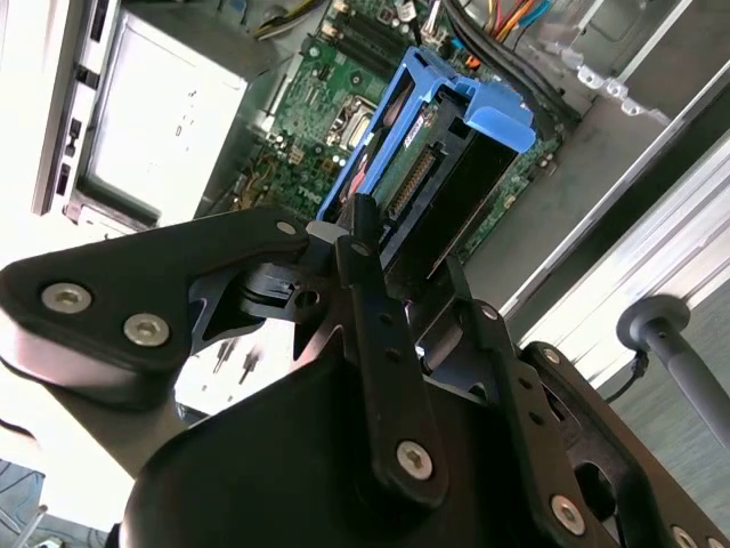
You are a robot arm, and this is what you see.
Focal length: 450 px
[request] Would you say the point at (449, 300) sits under 8 cm away from the camera?
[reply] no
[request] Compute the depth of the point at (219, 34) in camera coordinates.
[reply] around 32.6 cm
[request] camera to the point at (676, 403) distance pls
[reply] around 175.7 cm
[request] What's the camera's distance to the point at (257, 274)?
[reply] around 10.6 cm
[request] Farther one, the point at (630, 285) or the point at (146, 380)?
[reply] the point at (630, 285)
[request] Checking: how far is the point at (711, 289) from my camera right now?
[reply] around 51.3 cm
[request] Estimate the real-world distance between the point at (711, 289) and the point at (219, 34).
[reply] around 57.1 cm
